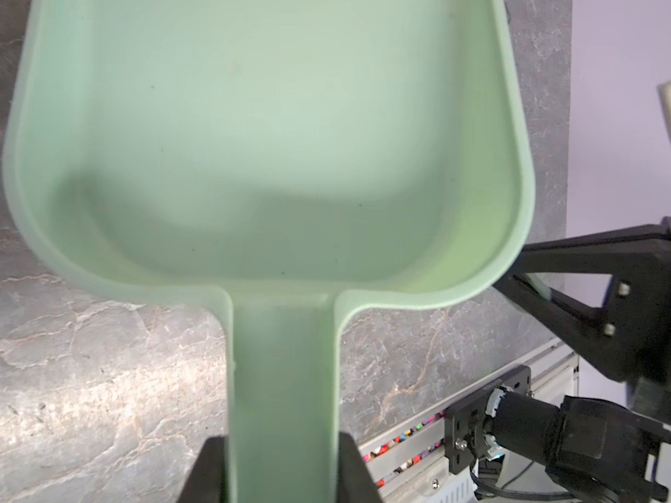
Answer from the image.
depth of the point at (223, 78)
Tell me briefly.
Estimated at 4.8 in.
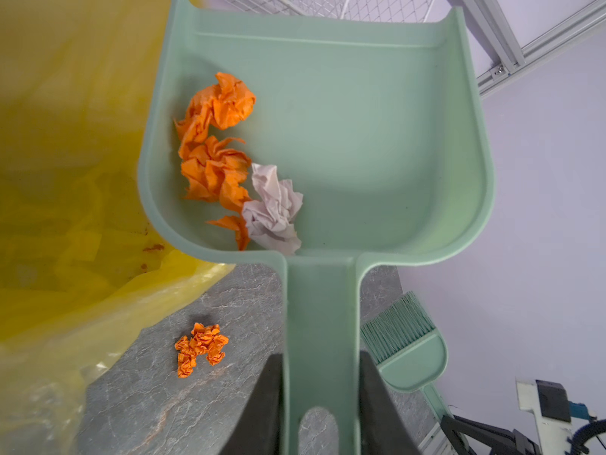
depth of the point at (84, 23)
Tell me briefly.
Estimated at 7.7 in.
